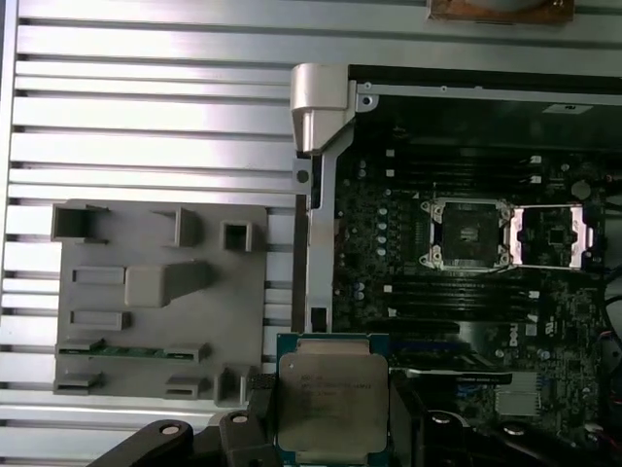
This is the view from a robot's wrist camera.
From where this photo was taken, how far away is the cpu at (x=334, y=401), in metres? 0.149 metres
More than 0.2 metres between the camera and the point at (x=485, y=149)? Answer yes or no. yes
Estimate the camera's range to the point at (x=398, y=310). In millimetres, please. 393 millimetres
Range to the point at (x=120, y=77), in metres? 0.422 metres
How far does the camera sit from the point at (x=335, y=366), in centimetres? 15.0 centimetres
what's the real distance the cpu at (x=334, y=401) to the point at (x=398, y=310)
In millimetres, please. 258 millimetres
